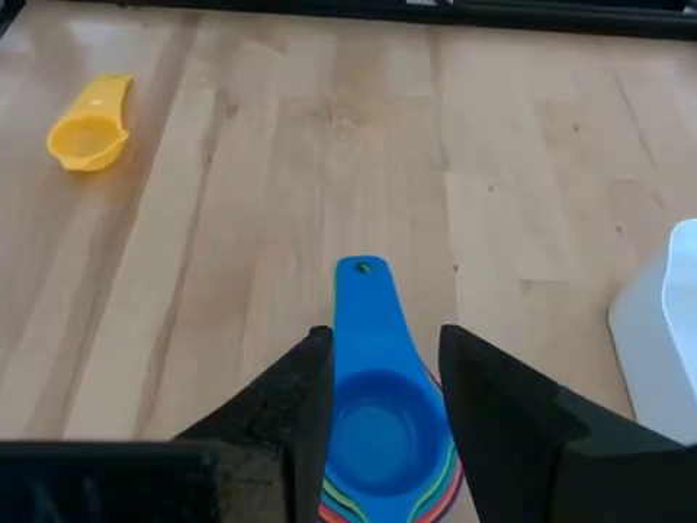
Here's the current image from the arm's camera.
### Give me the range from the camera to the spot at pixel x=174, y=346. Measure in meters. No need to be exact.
0.29 m

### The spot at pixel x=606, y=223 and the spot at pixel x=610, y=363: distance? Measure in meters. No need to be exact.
0.12 m

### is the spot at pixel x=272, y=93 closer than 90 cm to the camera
yes

